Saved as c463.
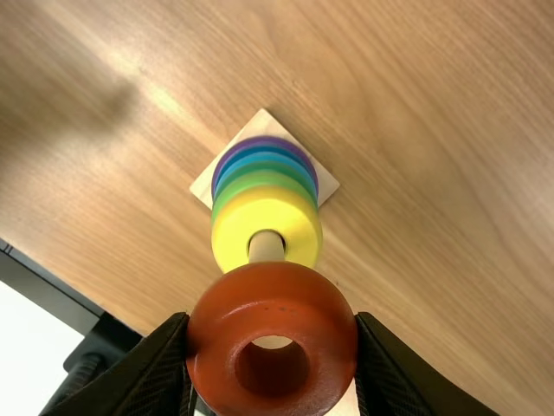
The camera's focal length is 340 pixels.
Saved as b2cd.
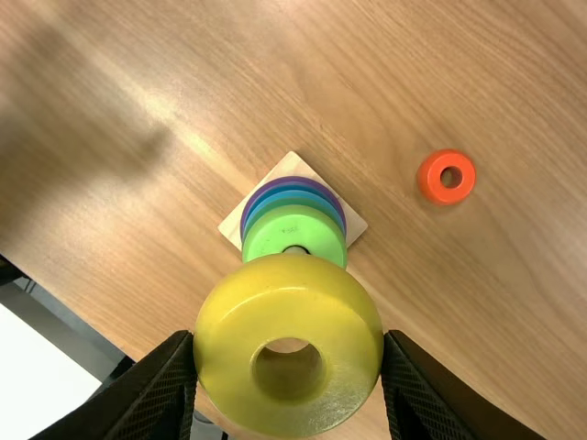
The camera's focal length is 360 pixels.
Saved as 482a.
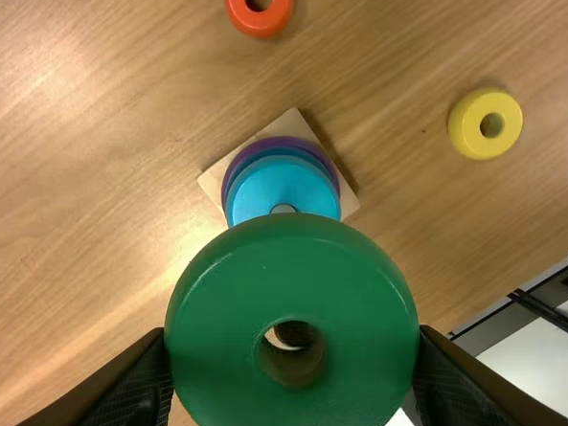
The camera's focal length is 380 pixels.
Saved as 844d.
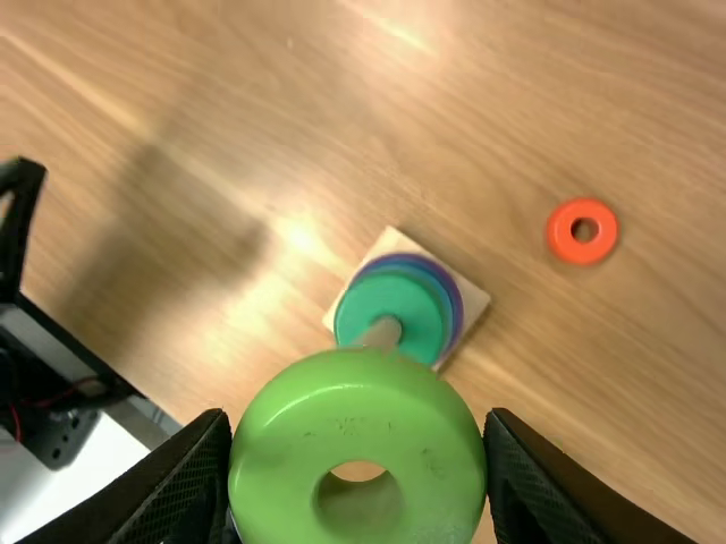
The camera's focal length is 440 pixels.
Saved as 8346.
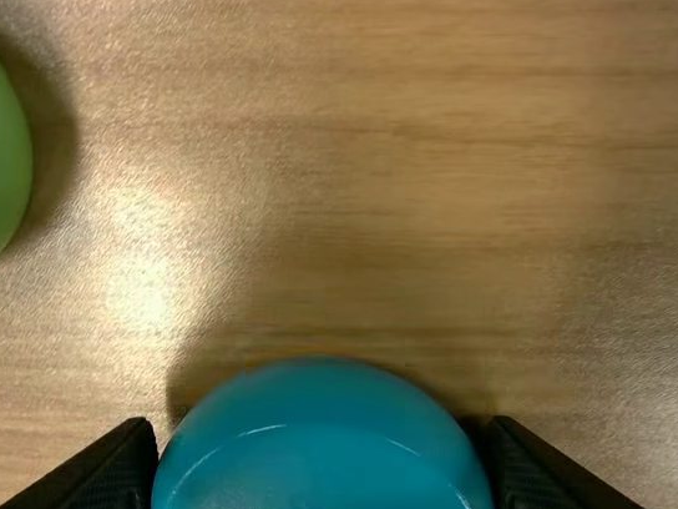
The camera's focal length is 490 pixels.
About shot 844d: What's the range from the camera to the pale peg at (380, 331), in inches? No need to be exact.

8

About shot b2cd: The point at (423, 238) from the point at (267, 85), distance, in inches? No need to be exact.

7

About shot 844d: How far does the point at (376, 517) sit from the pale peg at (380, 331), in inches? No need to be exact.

4

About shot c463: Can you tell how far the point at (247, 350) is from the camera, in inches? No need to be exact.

4

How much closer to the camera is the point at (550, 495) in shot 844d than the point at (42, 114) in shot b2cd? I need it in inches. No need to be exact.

9

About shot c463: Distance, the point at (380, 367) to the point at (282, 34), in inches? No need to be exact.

10

